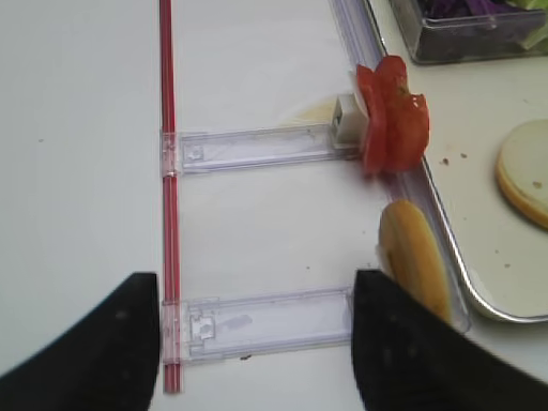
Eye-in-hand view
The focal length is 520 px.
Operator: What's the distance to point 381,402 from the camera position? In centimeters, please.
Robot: 10.2
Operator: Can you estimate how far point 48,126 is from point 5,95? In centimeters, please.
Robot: 5.5
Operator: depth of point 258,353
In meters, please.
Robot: 0.328
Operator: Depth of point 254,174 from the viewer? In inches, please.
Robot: 15.6
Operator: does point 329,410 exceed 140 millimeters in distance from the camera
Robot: Yes.
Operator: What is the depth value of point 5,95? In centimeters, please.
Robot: 43.3
